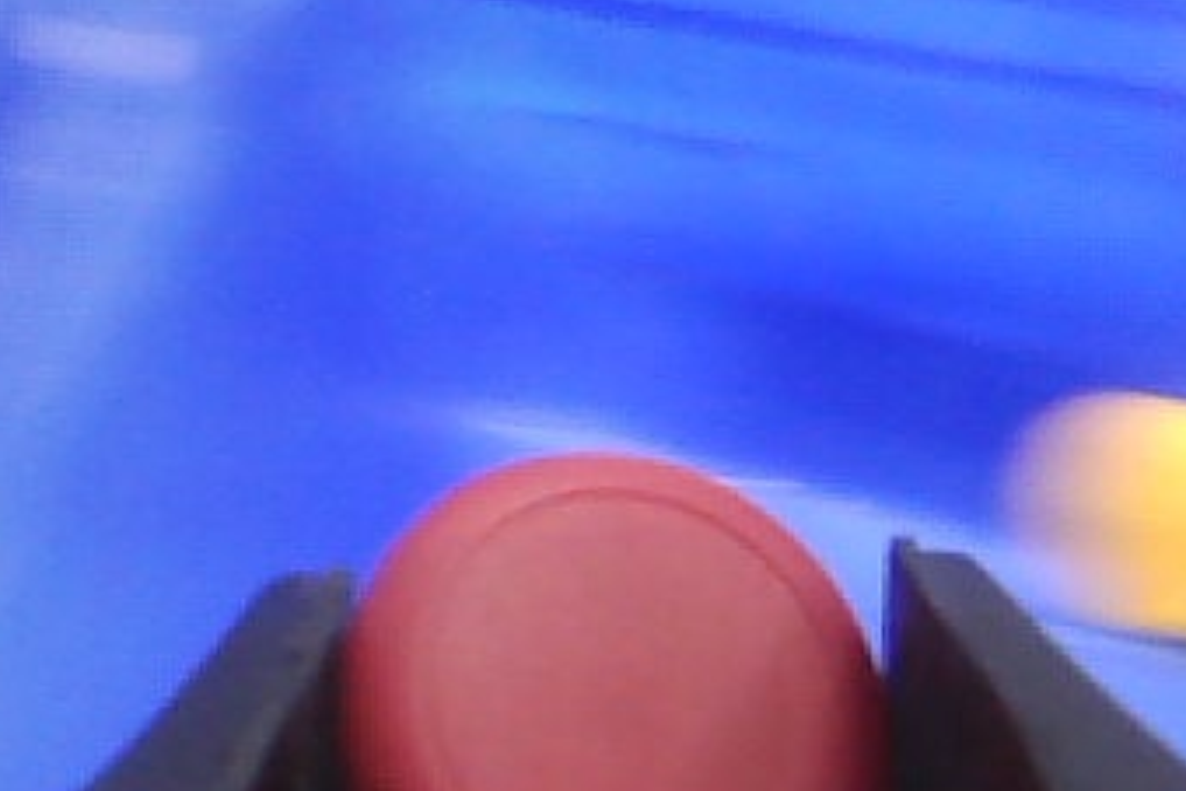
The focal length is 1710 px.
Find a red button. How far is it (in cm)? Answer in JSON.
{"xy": [617, 708], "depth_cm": 9.8}
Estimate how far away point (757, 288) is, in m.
0.369
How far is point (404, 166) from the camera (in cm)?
32.1
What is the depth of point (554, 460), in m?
0.109
